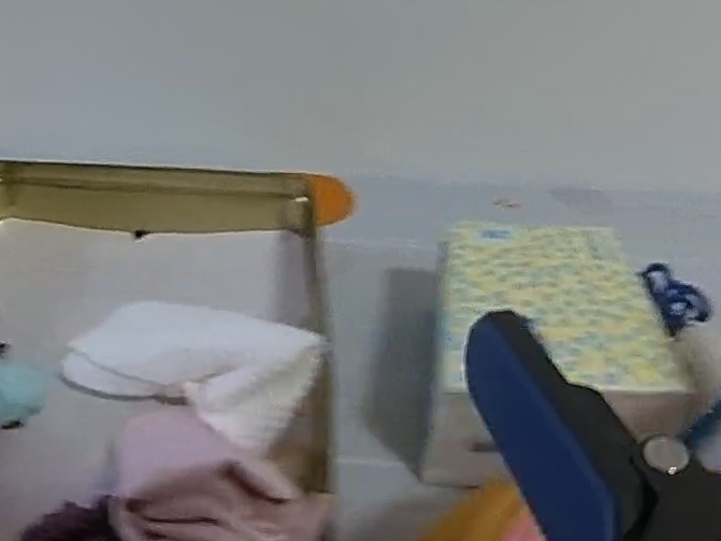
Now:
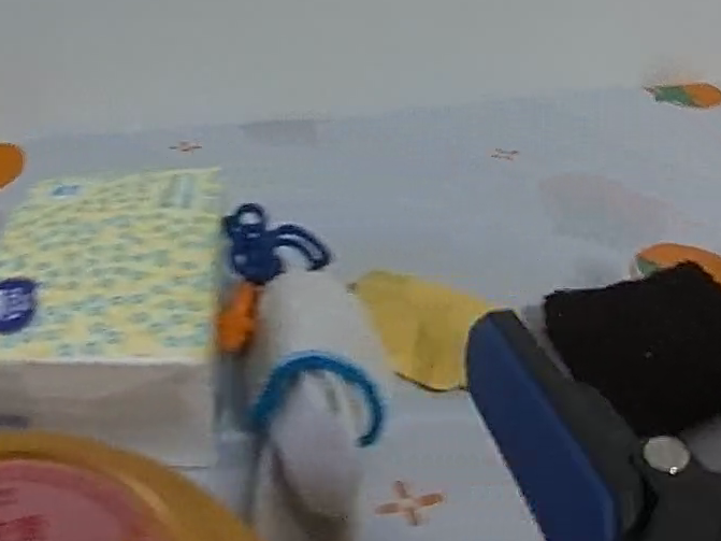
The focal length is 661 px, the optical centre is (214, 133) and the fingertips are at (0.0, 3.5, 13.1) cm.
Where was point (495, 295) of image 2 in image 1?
out of view
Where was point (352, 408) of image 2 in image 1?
out of view
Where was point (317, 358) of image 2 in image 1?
out of view
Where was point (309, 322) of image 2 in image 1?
out of view
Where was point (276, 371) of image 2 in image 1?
[717, 404]
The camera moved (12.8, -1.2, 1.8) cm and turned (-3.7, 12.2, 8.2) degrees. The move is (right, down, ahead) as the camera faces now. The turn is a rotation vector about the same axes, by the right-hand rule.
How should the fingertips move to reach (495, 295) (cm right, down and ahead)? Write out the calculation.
In image 1: out of view, so can't triangulate
Depth by eye ≈ 27.6 cm
Right of the camera ≈ 12.9 cm
Down from the camera ≈ 7.4 cm
Offset = (right, down, depth) - fingertips = (12.9, 7.4, 27.6) - (0.0, 3.5, 13.1) = (12.9, 3.9, 14.5) cm
Between the fingers? no
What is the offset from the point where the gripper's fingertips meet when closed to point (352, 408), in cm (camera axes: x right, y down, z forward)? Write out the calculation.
In image 1: out of view, so can't triangulate
Depth by eye ≈ 17.8 cm
Right of the camera ≈ 4.0 cm
Down from the camera ≈ 8.0 cm
Offset = (right, down, depth) - fingertips = (4.0, 8.0, 17.8) - (0.0, 3.5, 13.1) = (4.0, 4.5, 4.7) cm
Between the fingers? no
